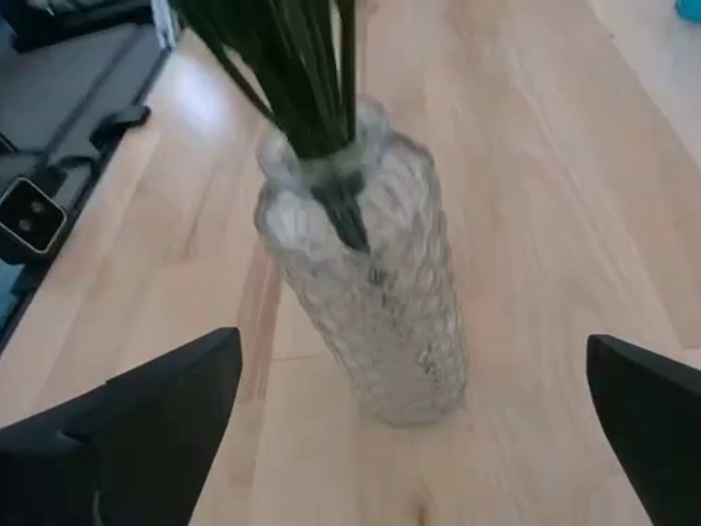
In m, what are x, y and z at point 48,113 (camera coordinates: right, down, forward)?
(-1.779, -0.885, 2.854)

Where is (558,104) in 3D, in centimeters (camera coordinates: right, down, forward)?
(13.9, -10.6, 30.9)

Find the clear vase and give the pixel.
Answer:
(377, 285)

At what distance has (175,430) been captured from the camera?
0.257 feet

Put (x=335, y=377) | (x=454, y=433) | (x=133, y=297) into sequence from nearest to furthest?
(x=454, y=433) → (x=335, y=377) → (x=133, y=297)

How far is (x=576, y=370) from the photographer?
19.6cm

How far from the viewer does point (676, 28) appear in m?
0.33

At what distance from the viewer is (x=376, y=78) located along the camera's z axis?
392 mm

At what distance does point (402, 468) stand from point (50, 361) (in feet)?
0.73

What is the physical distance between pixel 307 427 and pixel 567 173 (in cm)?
20.0

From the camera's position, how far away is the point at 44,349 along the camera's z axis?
0.967 ft

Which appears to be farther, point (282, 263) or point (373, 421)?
point (373, 421)

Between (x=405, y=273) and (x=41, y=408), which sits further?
(x=41, y=408)

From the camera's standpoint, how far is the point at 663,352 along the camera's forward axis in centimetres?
19.0

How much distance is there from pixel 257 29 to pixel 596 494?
0.18 meters

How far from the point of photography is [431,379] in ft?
0.56

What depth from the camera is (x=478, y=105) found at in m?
0.33
